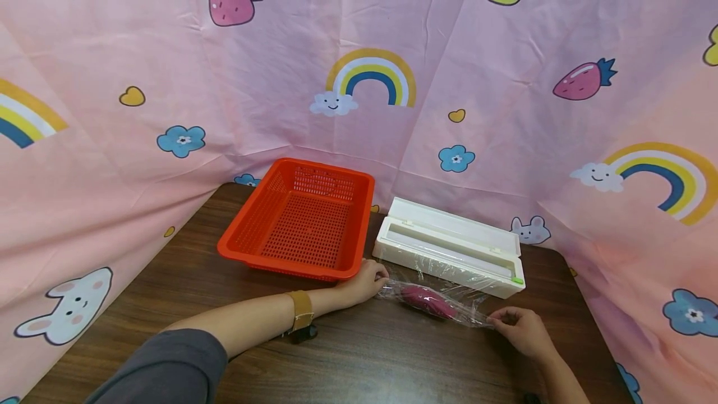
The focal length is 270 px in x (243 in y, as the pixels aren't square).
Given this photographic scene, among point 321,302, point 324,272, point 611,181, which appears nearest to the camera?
point 321,302

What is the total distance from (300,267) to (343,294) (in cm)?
9.5

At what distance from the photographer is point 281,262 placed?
49.2 centimetres

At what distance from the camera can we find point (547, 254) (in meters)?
0.80

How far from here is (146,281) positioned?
0.53 m

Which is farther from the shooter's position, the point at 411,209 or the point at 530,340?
the point at 411,209

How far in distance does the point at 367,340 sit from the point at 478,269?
289mm

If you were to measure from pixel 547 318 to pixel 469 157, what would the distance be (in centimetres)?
49.1

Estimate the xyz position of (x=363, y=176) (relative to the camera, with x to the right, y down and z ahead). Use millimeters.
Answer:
(-15, -73, 732)

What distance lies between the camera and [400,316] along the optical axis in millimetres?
565

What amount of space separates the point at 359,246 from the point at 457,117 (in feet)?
1.19

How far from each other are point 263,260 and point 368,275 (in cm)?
19.8

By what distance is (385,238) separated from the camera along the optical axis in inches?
24.15

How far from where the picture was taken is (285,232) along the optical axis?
665 mm

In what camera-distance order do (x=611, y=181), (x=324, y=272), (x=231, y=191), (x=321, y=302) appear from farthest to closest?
(x=231, y=191) > (x=611, y=181) > (x=324, y=272) > (x=321, y=302)

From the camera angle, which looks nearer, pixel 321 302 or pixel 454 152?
pixel 321 302

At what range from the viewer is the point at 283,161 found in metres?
0.72

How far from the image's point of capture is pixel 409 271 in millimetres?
612

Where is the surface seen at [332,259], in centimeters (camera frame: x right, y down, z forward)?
(-8.6, 15.0, 62.8)

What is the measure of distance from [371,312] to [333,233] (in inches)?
9.18

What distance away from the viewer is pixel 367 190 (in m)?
0.68

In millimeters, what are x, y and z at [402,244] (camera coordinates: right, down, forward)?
(76, 109, 613)

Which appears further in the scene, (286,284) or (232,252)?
(286,284)
